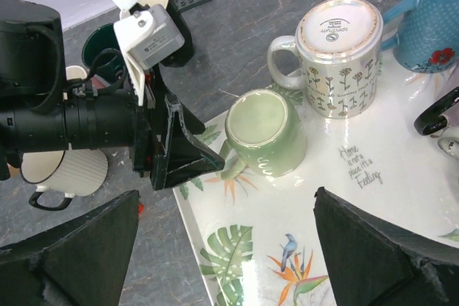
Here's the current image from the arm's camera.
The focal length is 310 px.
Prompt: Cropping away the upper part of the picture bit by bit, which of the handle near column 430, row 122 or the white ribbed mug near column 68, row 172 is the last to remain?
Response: the white ribbed mug

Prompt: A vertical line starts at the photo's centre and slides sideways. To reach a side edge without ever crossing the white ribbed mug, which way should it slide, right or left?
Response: right

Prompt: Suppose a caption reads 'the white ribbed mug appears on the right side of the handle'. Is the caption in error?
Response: yes

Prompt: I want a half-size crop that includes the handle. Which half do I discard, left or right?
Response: left

